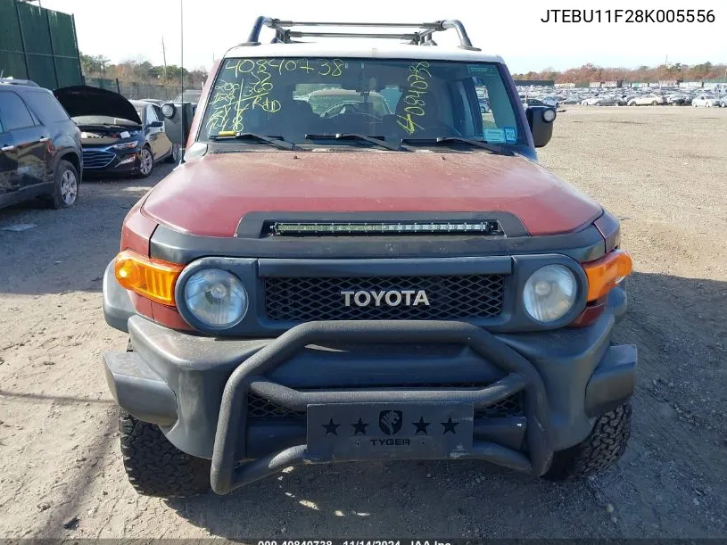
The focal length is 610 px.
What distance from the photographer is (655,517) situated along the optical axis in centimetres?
276

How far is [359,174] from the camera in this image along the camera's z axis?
104 inches

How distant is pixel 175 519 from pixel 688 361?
3.49 metres

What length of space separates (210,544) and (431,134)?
7.72 ft

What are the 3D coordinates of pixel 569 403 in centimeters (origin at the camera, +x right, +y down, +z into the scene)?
(75, 48, 222)

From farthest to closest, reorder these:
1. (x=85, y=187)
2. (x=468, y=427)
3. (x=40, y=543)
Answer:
(x=85, y=187)
(x=40, y=543)
(x=468, y=427)

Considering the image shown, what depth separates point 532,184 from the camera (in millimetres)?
2642

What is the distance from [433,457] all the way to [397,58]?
239 cm

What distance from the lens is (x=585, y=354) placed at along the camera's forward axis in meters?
2.20

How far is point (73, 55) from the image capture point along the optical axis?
75.9 feet

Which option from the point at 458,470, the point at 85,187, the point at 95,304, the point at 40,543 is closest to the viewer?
the point at 40,543

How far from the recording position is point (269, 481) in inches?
116

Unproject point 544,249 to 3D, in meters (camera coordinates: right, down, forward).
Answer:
(0.65, -0.08, 2.19)

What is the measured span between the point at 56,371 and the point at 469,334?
3132 mm

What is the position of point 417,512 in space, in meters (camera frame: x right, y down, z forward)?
(0.25, 1.09, 2.78)

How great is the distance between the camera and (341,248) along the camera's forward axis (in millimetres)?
2115

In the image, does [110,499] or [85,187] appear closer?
[110,499]

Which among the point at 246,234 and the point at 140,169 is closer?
the point at 246,234

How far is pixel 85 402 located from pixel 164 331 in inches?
70.2

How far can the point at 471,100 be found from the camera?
3686 mm

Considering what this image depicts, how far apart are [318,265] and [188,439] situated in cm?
80

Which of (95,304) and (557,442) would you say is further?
(95,304)

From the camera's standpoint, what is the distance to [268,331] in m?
2.16
